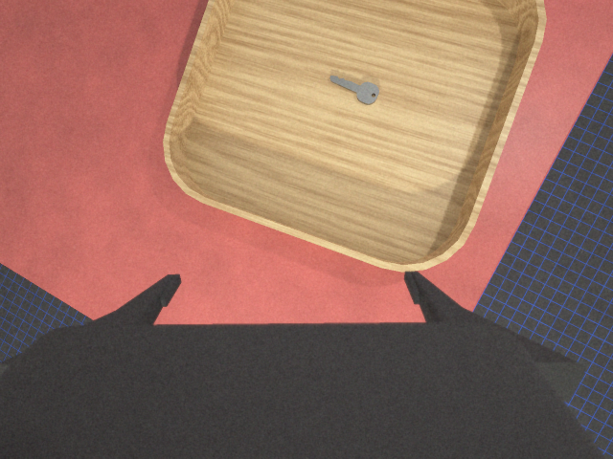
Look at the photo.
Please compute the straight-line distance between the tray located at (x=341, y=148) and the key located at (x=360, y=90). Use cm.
5.7
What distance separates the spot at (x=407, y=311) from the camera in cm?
31.1
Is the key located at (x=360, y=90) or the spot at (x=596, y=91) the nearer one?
key located at (x=360, y=90)
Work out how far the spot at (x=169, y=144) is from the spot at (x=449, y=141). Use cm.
26.0
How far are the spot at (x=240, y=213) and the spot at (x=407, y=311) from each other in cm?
17.9
